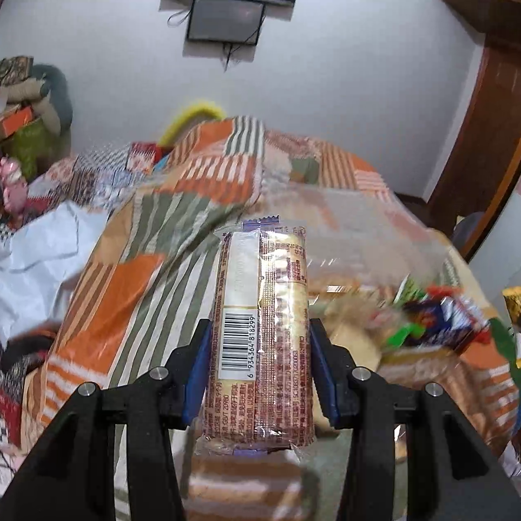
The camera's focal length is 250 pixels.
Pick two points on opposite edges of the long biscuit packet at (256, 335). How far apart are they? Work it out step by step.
Physical size ≈ 4.0 cm
Opposite edges: (212, 336), (308, 334)
Size in pixels = √((308 - 212)² + (336 - 334)²) = 96 px
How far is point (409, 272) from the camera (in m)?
0.349
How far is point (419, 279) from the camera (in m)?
0.341
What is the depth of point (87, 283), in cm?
31.9
